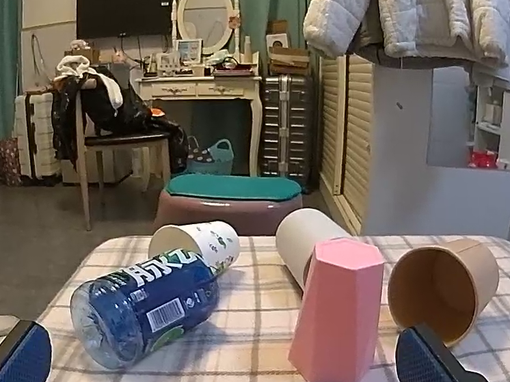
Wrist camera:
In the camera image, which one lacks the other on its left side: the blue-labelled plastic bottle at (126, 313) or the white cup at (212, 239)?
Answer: The blue-labelled plastic bottle
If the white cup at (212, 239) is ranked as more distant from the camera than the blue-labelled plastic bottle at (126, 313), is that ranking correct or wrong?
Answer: Correct
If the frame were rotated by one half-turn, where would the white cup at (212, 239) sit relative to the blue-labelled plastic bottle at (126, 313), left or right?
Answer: Left
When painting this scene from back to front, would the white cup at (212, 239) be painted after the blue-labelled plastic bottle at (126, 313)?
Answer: No
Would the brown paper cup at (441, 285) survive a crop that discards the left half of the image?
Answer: Yes
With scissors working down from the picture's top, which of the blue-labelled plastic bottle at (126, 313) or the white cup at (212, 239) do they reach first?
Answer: The white cup
